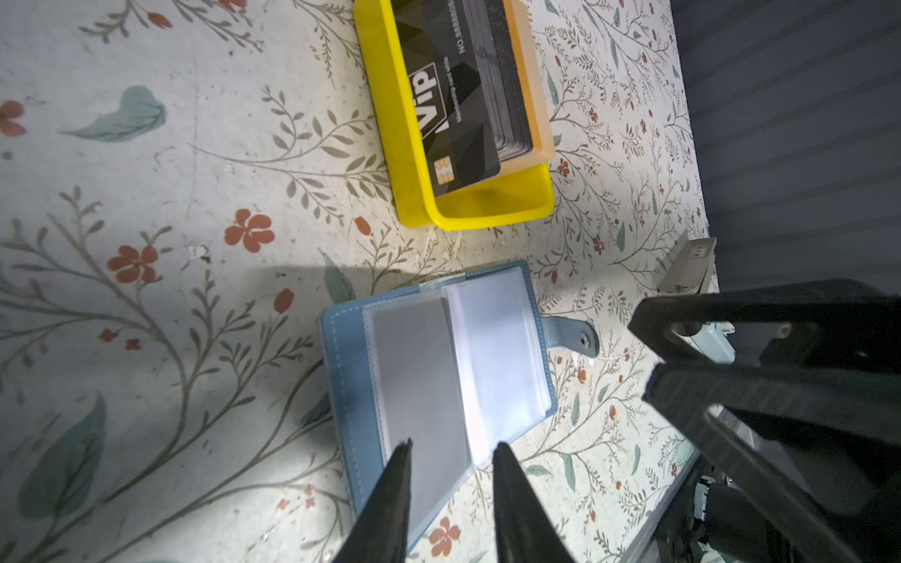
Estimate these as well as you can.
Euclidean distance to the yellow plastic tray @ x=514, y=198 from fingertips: 6.0 inches
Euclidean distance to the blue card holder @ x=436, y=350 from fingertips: 2.4 inches
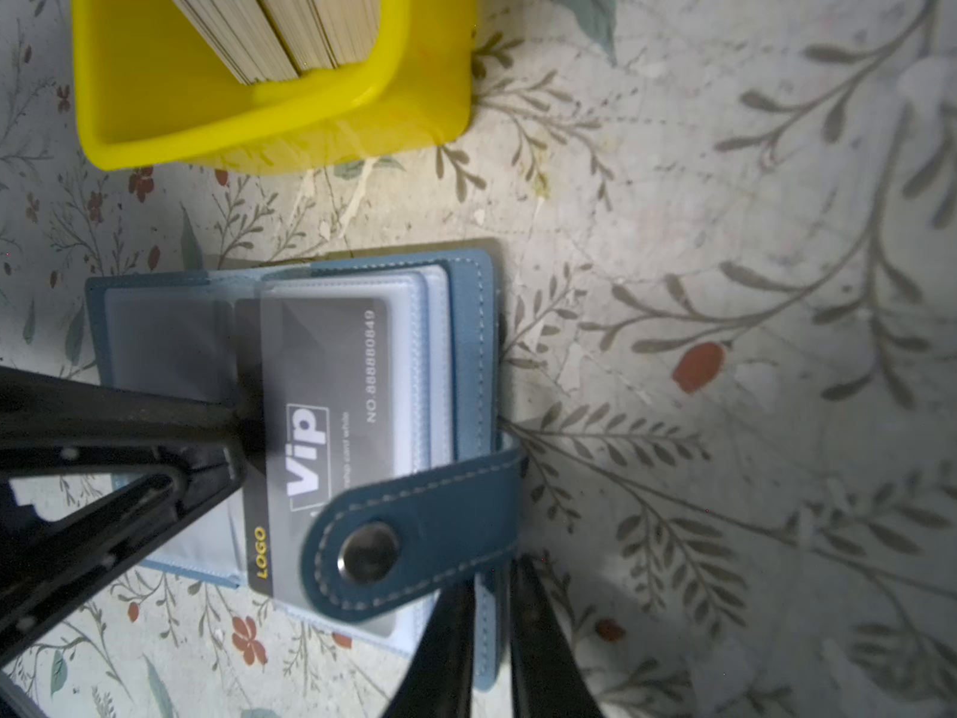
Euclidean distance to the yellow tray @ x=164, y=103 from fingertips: 5.6 inches
